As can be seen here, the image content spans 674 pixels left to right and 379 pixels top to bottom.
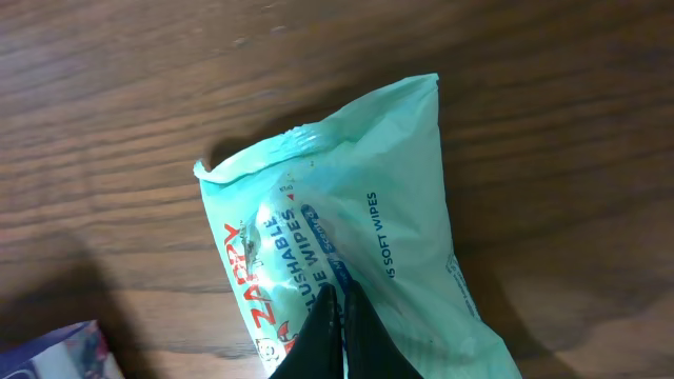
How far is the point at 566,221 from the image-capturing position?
104 mm

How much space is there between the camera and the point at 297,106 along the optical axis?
0.116 meters

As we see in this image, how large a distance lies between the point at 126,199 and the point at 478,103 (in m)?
0.131

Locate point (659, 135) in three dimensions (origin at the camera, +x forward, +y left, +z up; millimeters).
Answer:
(98, -94, 15)

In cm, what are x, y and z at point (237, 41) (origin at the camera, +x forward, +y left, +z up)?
(11.8, 3.3, 5.1)

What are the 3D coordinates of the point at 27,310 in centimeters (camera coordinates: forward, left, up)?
(14.3, 13.0, -5.2)

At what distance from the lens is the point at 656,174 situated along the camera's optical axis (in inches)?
3.88

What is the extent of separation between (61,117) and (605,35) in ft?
0.622

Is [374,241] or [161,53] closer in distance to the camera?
[374,241]

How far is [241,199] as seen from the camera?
0.354 feet

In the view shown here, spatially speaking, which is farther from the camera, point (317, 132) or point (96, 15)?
point (96, 15)

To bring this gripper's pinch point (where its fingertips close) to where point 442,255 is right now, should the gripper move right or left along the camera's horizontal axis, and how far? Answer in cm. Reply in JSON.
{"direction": "right", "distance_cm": 3.2}

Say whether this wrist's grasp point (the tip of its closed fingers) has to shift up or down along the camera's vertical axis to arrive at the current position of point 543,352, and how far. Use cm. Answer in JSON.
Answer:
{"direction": "down", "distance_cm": 1.8}

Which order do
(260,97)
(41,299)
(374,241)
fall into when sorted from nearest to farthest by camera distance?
(374,241), (260,97), (41,299)

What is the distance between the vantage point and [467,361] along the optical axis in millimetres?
97

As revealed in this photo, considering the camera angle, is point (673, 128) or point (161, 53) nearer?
point (673, 128)

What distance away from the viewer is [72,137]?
0.133m

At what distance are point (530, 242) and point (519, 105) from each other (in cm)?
4.3

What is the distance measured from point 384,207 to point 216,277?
7.1 cm

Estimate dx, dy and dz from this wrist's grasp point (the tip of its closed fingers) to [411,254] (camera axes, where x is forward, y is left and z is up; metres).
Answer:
(0.001, -0.022, 0.016)

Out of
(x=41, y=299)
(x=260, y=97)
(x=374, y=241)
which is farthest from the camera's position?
(x=41, y=299)

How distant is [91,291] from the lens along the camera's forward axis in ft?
0.450

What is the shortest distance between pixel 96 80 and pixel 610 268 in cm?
18.8

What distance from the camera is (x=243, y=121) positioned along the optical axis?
0.392 ft

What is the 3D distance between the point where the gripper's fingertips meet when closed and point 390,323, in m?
0.017

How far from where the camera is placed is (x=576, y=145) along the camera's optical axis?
0.333 ft

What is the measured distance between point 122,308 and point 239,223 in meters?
0.071
